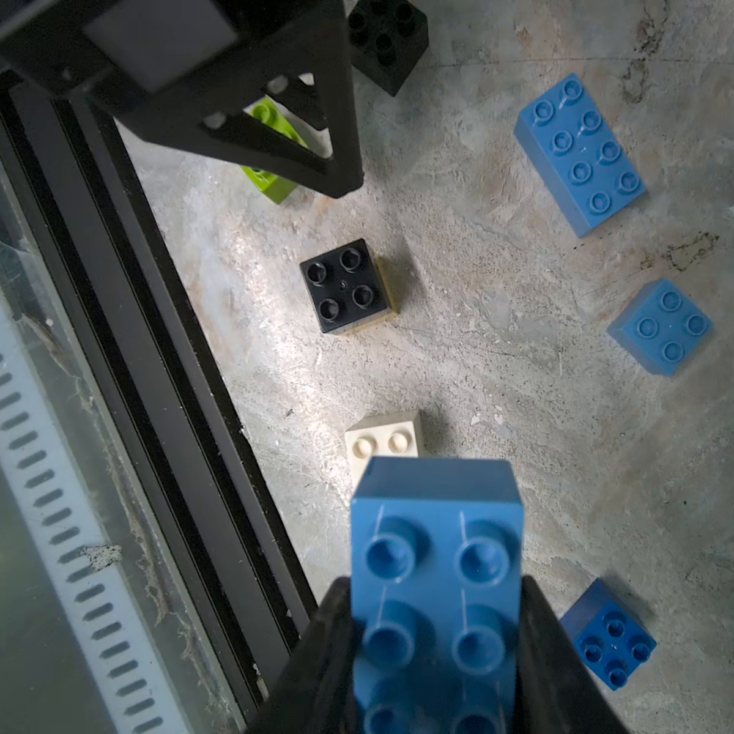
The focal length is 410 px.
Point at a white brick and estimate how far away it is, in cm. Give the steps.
Pixel: (384, 435)
Opposite edges: (347, 453), (420, 439)
Span in the image = sqrt((420 - 347)^2 + (453 - 439)^2) = 74 px
Physical span: about 3.3 cm
Distance from the camera = focal length * physical span / span in the image = 410 * 3.3 / 74 = 18.3 cm
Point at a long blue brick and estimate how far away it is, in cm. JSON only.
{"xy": [436, 527], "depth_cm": 8.3}
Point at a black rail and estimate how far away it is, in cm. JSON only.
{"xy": [148, 319], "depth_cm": 22.7}
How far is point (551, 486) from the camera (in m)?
0.223
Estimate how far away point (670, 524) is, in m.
0.222
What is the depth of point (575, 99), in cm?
18.9
